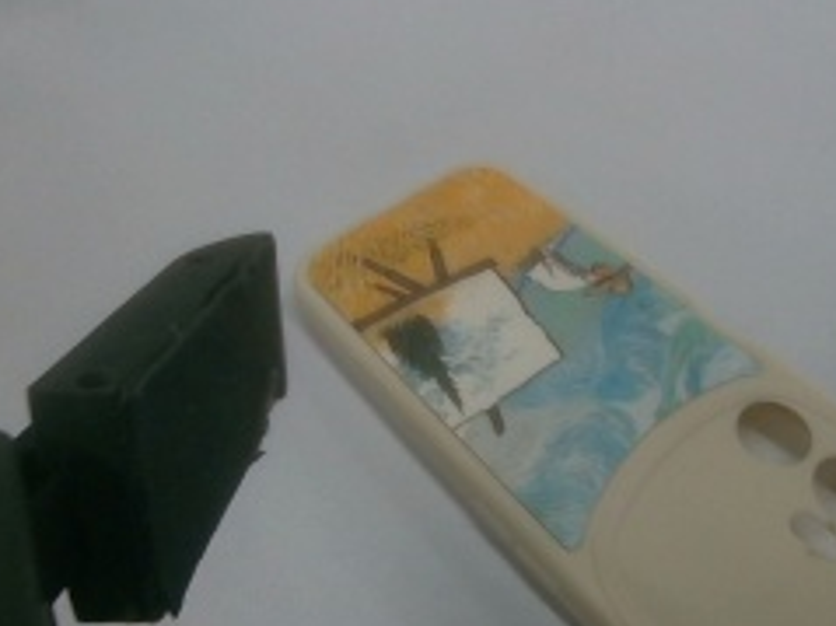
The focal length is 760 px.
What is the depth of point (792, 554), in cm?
17.1
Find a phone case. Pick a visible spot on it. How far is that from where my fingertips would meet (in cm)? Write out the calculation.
Where the fingertips would meet: pixel (562, 268), depth ≈ 11.2 cm
Phone case: pixel (585, 400), depth ≈ 19.3 cm
Ahead = object depth - fingertip depth = 19.3 - 11.2 = 8.1 cm
Right of the fingertips ≈ 1.2 cm
Down from the fingertips ≈ 3.8 cm
Total distance = √(ahead² + right² + down²) = √(8.1² + 1.2² + 3.8²) = 9.0 cm
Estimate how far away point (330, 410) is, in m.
0.202
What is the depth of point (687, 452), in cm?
18.5
